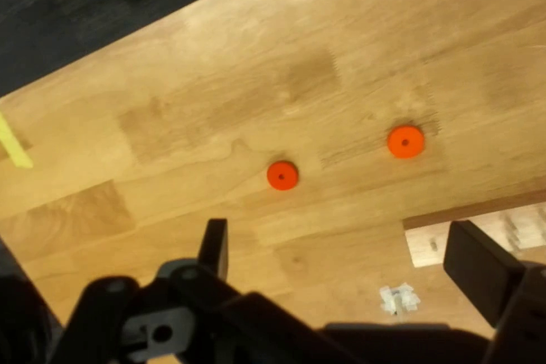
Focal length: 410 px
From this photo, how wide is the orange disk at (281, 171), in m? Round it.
0.04
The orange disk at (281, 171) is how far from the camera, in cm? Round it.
48
